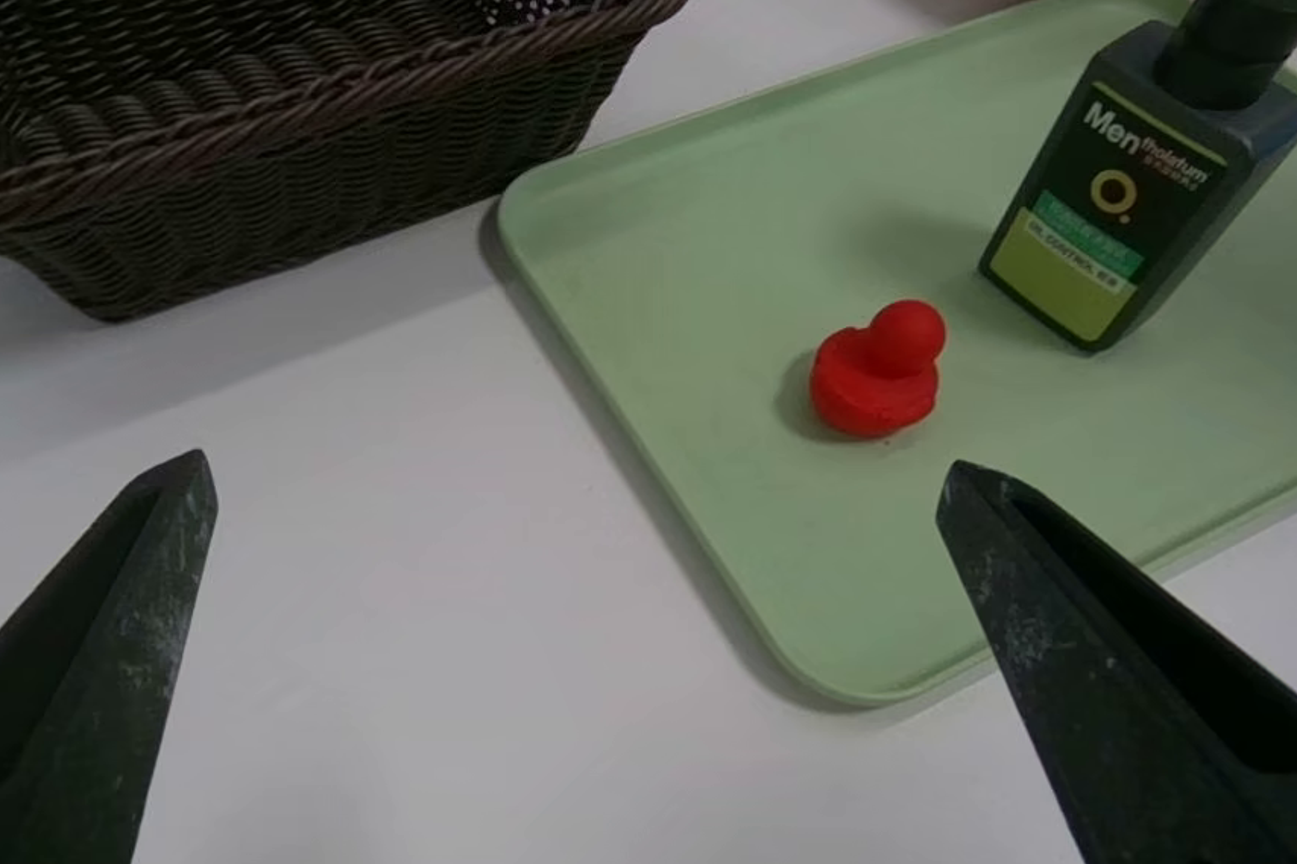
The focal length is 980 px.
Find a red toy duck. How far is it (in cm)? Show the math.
Pixel: (874, 375)
Edges: (814, 408), (943, 344)
Span in the image = √((943 − 814)² + (408 − 344)²) = 144 px
True span ≈ 4.8 cm
Distance from the camera = focal length × true span ÷ span in the image = 980 × 4.8 ÷ 144 = 32.7 cm
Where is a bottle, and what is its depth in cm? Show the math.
Pixel: (1177, 132)
Edges: (1089, 67), (1248, 200)
Span in the image = √((1248 − 1089)² + (200 − 67)²) = 207 px
True span ≈ 6.6 cm
Distance from the camera = focal length × true span ÷ span in the image = 980 × 6.6 ÷ 207 = 31.2 cm
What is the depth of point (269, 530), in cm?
35.0
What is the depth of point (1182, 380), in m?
0.375
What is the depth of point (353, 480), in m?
0.360
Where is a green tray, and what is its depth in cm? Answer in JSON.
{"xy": [719, 239], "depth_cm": 41.6}
